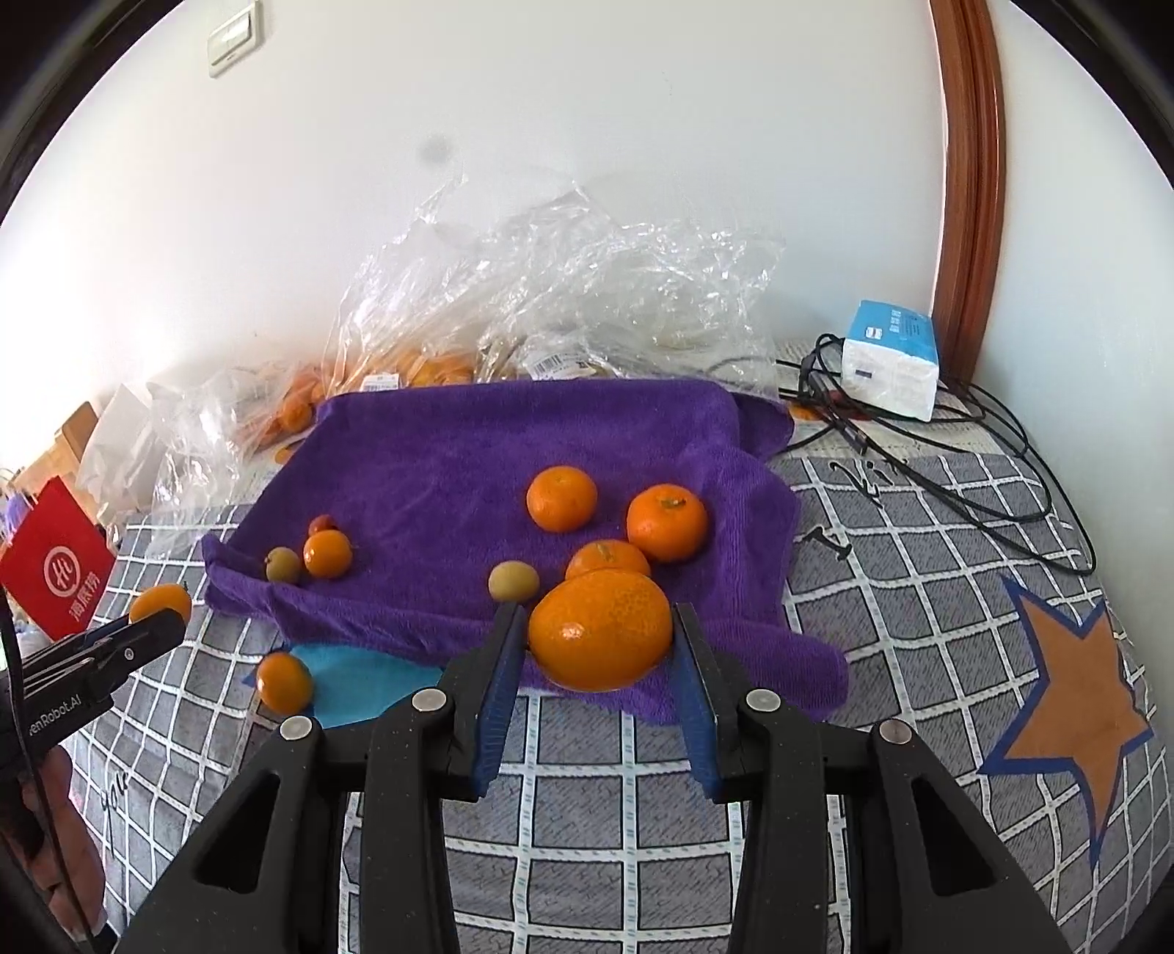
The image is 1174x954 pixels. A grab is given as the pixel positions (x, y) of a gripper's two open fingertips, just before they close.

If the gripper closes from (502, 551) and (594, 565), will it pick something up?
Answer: No

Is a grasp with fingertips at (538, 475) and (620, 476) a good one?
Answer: No

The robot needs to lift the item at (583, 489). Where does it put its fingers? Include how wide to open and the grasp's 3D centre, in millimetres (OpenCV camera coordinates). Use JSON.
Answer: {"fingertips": [[519, 540], [594, 478]], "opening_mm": 63, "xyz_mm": [-22, 5, 269]}

